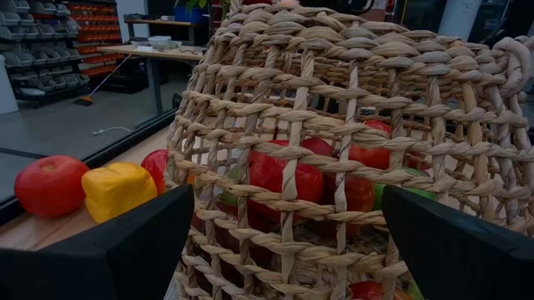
<question>With col = 1 - int(2 * x / width), which index would the yellow block-shaped fruit at <119, 189> get, column 1 or column 0?</question>
<answer>column 1</answer>
<question>When the gripper slides sideways to push the yellow block-shaped fruit at <119, 189>, which side of the gripper leads, left or right, from the camera's view?</question>
<answer>left</answer>
<question>If the image were mirrored left to right before planning, on which side, right or left, would the red tomato-like fruit at <51, 185> appear?</question>
<answer>right</answer>
